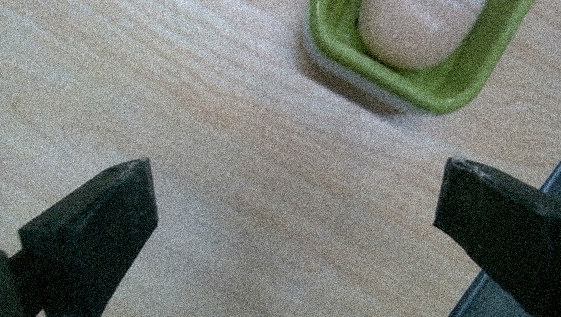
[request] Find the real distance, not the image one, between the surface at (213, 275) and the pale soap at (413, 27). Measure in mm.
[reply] About 179 mm apart.
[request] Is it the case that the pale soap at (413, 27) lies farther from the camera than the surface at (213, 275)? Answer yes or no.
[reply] no
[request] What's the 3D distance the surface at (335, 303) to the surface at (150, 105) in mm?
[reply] I'd say 170 mm.
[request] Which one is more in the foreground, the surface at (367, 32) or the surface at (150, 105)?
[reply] The surface at (367, 32), I think.
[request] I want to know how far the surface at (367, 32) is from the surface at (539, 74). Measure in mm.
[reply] 118 mm
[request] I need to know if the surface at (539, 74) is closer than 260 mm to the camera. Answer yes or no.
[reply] yes
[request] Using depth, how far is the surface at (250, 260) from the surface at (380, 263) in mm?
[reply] Roughly 84 mm in a straight line.
